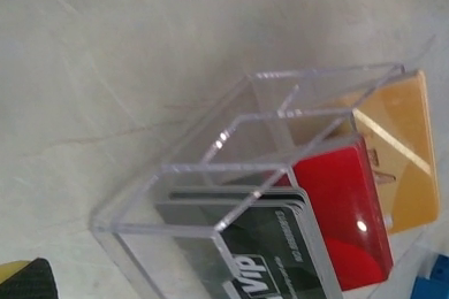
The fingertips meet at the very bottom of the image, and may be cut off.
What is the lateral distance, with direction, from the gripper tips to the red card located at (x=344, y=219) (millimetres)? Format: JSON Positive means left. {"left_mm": -35}
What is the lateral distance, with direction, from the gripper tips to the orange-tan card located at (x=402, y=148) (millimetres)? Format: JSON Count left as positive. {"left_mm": -61}
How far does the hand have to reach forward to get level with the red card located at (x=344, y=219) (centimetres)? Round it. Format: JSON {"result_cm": 8}
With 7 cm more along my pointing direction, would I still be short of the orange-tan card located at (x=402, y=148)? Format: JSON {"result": true}
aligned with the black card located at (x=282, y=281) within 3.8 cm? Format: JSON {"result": false}
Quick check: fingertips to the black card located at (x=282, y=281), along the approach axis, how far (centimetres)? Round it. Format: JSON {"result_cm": 6}
